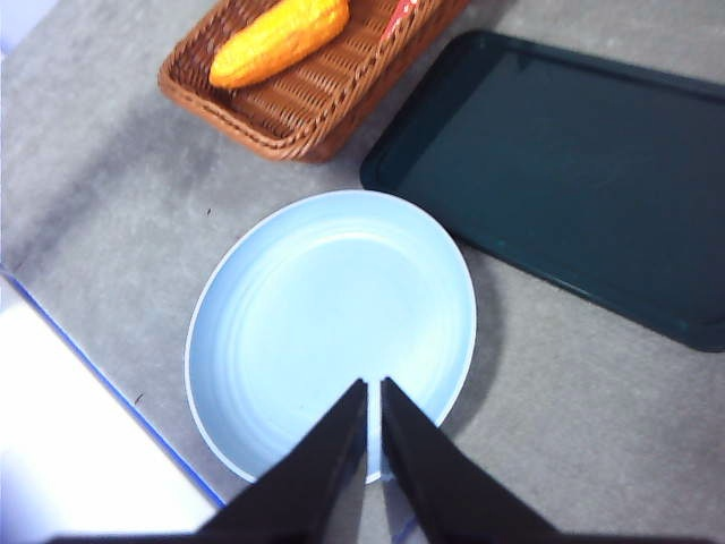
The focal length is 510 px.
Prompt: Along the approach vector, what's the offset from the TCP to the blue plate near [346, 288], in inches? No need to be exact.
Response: 9 in

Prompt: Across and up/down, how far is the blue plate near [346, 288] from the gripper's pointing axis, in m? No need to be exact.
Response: left: 0.02 m; down: 0.07 m

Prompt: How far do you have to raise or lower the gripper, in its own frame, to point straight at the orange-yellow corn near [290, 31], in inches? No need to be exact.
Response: up: 4 in

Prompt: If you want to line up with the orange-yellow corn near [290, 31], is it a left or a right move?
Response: left

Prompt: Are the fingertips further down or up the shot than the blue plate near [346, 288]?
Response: down

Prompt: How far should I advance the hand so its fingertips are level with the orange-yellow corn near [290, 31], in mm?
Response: 369 mm

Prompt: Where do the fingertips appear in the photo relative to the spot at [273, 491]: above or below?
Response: above

